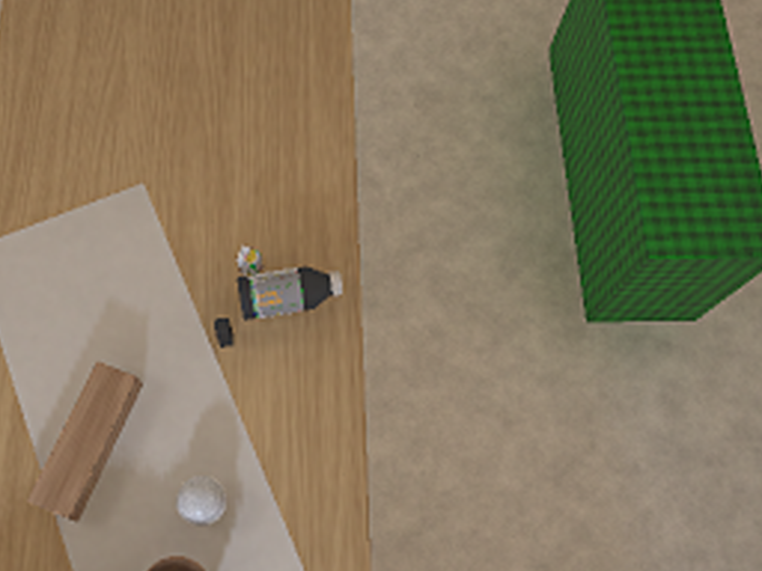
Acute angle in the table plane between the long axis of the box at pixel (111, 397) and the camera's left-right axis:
71 deg
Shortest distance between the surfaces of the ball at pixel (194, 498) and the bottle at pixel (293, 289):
19.6 cm
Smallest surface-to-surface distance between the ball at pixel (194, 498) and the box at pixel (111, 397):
10.1 cm
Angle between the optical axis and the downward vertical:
22 deg
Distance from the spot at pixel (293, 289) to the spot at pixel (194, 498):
27.2 cm
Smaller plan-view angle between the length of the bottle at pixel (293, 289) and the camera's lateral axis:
12 deg
